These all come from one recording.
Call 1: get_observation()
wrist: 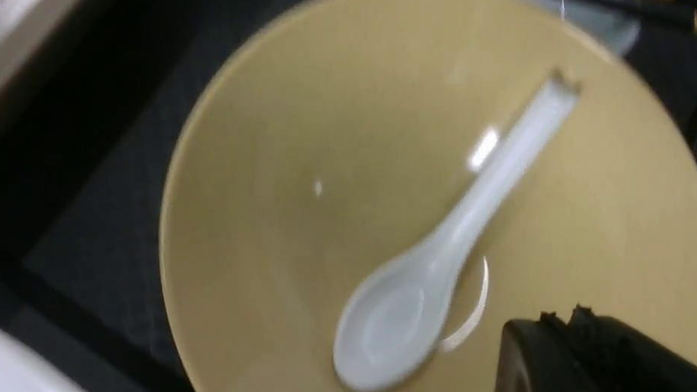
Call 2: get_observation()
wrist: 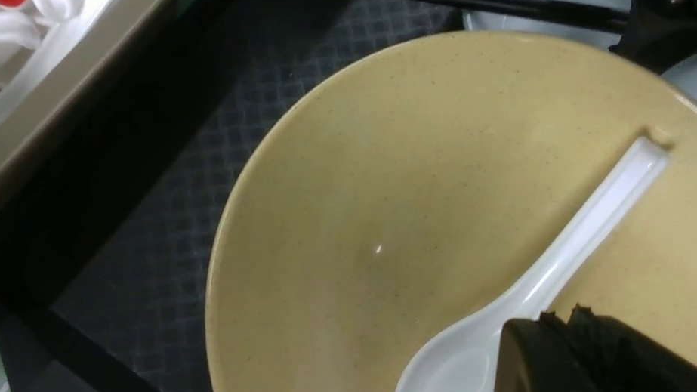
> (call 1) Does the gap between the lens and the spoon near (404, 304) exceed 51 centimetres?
No.
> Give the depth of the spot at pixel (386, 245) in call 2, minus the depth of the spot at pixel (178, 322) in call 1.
5 centimetres.
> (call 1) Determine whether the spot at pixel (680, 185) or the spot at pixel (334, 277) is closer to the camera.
The spot at pixel (680, 185).
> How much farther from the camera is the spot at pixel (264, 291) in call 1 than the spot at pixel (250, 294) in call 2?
5 centimetres.
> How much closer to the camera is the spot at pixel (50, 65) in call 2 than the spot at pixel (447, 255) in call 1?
5 centimetres.
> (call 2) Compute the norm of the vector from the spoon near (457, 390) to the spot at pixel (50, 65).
22 centimetres.
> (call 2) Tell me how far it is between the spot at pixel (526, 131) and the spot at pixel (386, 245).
8 centimetres.
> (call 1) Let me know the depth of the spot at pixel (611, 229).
31 centimetres.
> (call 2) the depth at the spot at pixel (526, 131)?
31 centimetres.
